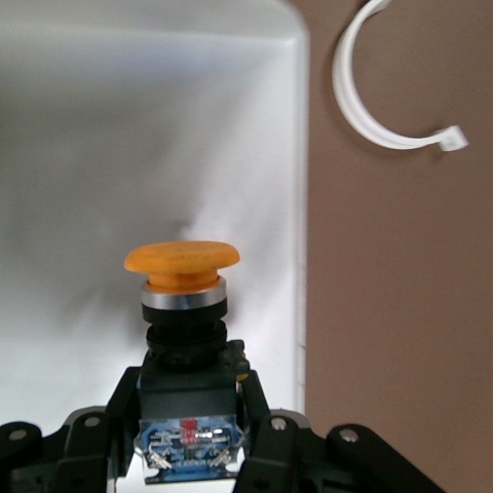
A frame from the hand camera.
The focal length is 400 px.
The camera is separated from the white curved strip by 429 millimeters.
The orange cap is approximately 20 millimeters in width.
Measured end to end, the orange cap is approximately 35 millimeters.
